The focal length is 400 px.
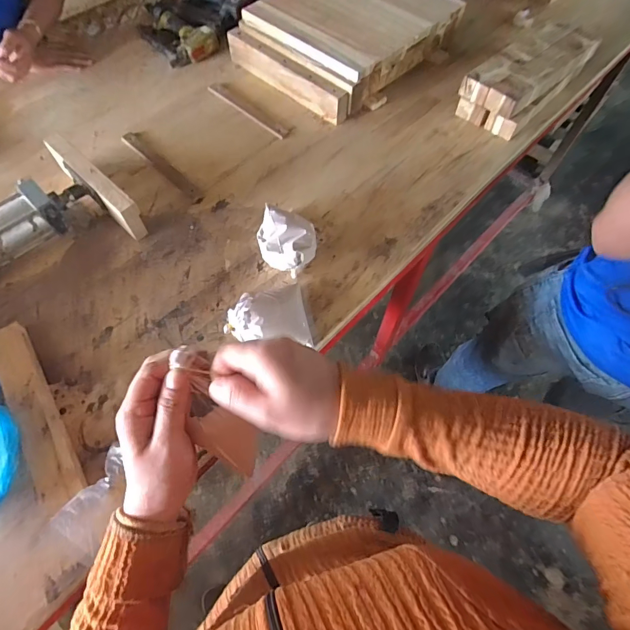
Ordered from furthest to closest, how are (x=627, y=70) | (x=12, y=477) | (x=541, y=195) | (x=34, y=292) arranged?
(x=627, y=70) → (x=541, y=195) → (x=34, y=292) → (x=12, y=477)

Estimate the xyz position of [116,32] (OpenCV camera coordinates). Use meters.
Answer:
(-0.508, -0.722, 1.008)

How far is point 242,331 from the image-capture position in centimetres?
60.6

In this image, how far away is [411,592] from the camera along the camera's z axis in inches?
9.09

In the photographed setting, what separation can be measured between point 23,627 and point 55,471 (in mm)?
167

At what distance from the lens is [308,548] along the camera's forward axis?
1.191ft

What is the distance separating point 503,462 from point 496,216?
172.0cm

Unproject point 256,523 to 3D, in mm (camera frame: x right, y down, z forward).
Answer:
(-183, 657, 1247)

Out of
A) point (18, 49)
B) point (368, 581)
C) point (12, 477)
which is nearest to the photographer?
point (368, 581)

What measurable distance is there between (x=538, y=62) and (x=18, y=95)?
3.750 feet

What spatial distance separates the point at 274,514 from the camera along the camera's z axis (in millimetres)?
1251

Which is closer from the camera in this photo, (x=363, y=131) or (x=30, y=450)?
(x=30, y=450)

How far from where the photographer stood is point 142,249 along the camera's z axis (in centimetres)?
71.6

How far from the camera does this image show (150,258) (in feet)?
2.314

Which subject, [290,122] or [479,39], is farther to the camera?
[479,39]

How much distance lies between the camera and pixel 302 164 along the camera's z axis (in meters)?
0.818

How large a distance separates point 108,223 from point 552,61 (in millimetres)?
967

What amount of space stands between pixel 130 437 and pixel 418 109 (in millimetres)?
905

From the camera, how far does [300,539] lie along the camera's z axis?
45.0 cm

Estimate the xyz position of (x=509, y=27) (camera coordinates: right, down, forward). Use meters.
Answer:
(0.514, -0.761, 1.045)

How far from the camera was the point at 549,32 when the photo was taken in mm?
900

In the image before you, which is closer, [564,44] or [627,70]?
[564,44]

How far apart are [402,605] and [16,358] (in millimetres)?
626
